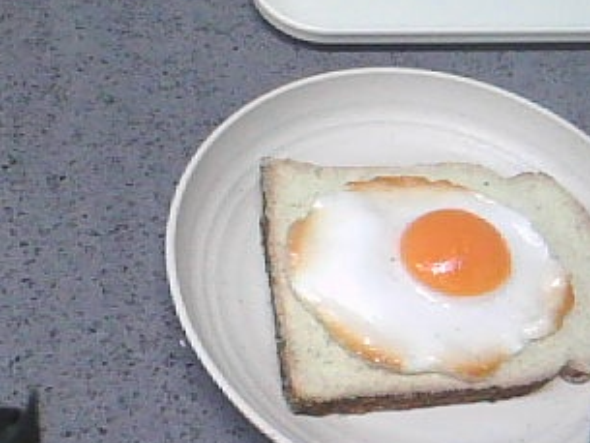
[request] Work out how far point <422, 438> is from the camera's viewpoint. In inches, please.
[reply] Roughly 13 inches
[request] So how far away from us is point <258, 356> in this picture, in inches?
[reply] Roughly 13 inches
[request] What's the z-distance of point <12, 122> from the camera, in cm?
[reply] Roughly 40 centimeters
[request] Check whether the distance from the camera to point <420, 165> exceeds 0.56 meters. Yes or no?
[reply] No
